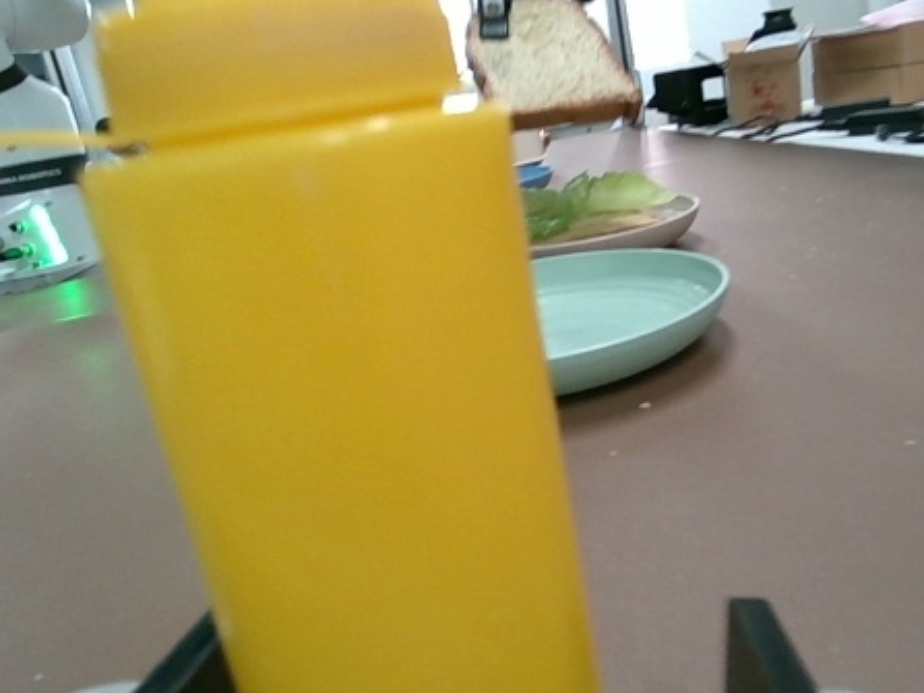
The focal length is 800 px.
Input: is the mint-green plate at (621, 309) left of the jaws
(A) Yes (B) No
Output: (B)
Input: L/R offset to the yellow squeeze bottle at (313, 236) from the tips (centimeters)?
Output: Left: 1.2 cm.
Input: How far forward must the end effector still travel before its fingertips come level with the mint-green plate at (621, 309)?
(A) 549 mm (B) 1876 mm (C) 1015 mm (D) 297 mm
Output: (D)
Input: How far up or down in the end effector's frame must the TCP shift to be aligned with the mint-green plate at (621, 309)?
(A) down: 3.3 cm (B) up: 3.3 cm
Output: (B)
